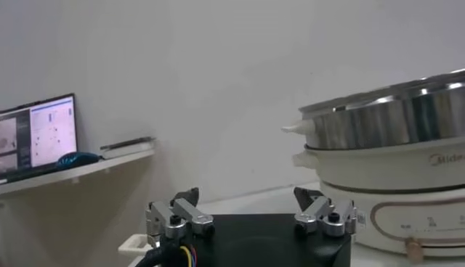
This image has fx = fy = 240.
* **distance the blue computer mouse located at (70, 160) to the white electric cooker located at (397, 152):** 26.1 inches.
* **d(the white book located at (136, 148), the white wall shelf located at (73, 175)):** 10.8 inches.
